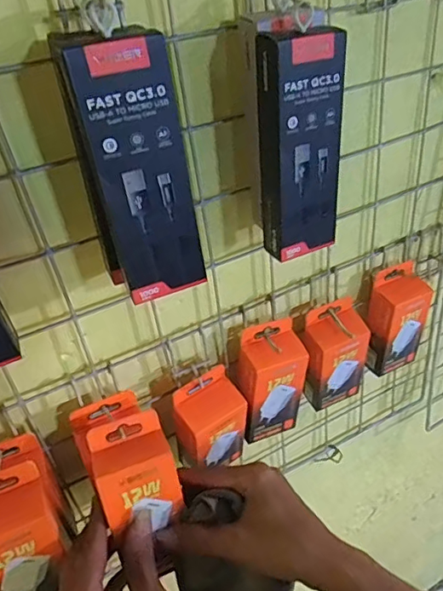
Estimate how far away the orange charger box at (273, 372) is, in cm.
50.3
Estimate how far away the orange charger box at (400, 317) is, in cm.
57.0
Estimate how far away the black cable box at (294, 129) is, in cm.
35.1
